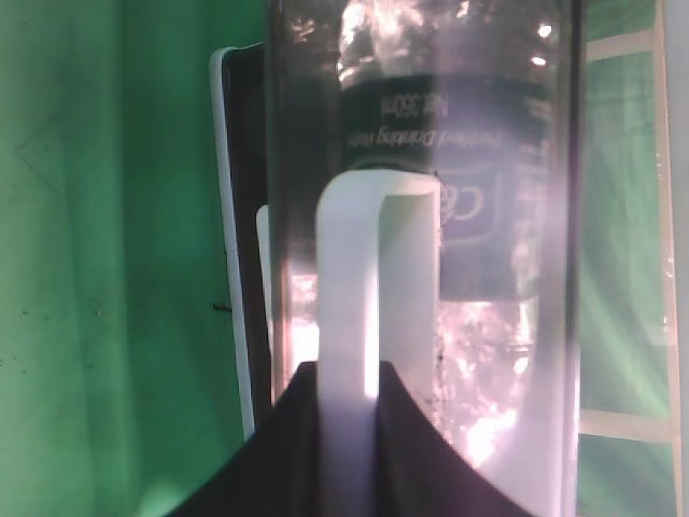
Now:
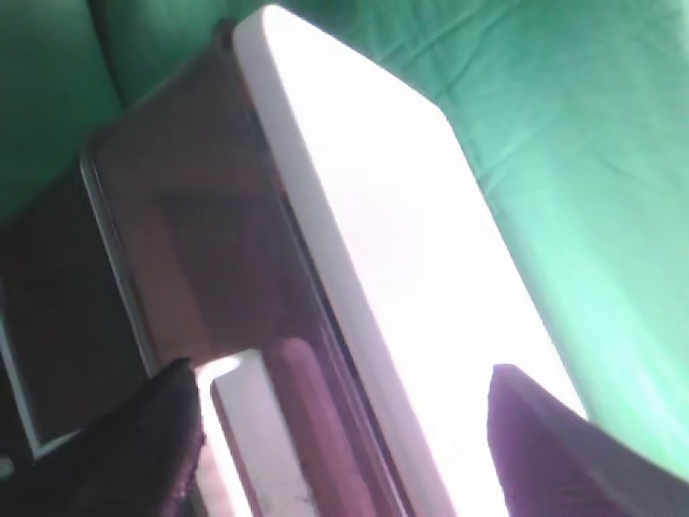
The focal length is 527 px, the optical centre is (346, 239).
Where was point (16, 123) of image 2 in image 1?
out of view
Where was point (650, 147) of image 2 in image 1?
out of view
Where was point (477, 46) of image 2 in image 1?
out of view
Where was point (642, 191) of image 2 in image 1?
out of view
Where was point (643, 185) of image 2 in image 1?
out of view
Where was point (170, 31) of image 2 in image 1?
out of view
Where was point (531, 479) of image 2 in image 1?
on the gripper
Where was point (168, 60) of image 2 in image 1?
out of view
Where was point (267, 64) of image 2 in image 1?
out of view
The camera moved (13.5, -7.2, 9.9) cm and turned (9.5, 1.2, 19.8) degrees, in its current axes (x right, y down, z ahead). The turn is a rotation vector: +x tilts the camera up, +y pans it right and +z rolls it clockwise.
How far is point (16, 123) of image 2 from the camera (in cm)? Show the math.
Match in image 1: out of view, so can't triangulate
Depth ≈ 45.6 cm
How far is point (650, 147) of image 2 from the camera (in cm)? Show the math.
Match in image 1: out of view, so can't triangulate
Depth ≈ 33.2 cm
